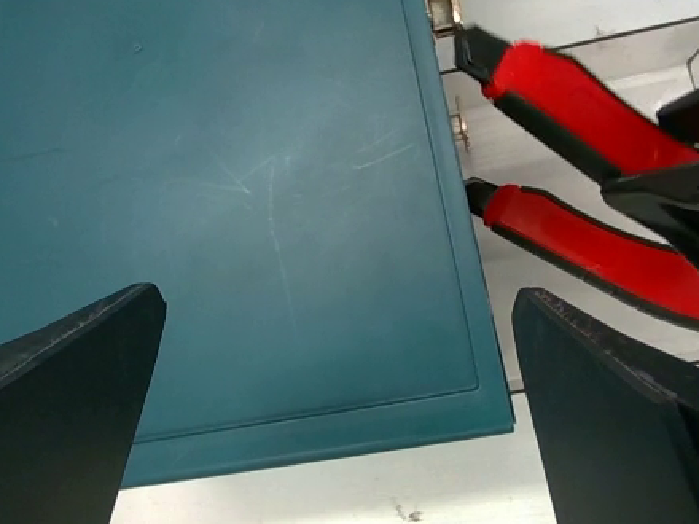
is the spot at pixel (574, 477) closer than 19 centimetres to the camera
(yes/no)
Yes
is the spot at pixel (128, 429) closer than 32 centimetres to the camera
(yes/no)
Yes
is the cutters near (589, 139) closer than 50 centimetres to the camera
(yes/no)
Yes
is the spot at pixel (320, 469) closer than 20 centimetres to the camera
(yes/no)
No
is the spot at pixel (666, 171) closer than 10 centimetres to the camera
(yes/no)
No
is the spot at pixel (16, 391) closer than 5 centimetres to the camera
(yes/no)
No
